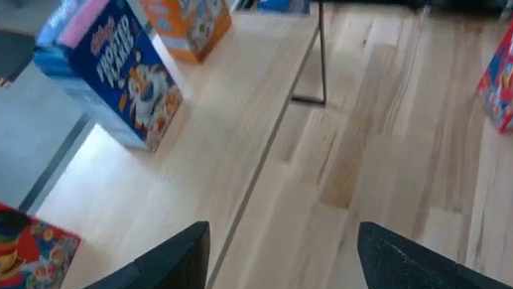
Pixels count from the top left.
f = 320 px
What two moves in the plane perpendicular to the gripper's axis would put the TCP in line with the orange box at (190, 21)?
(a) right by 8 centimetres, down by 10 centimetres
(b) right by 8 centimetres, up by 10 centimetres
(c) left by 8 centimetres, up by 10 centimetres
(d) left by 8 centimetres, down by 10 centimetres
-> c
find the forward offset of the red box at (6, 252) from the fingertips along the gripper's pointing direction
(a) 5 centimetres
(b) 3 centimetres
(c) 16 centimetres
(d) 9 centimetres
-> d
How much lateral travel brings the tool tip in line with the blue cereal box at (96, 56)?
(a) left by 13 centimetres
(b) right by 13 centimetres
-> a
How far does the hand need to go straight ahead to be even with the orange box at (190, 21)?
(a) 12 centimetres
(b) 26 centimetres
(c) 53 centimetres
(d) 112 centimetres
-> b
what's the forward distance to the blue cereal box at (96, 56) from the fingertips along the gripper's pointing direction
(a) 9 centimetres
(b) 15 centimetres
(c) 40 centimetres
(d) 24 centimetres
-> b
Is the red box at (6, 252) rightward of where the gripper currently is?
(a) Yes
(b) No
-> b
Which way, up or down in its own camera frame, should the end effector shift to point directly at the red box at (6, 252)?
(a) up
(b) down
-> b
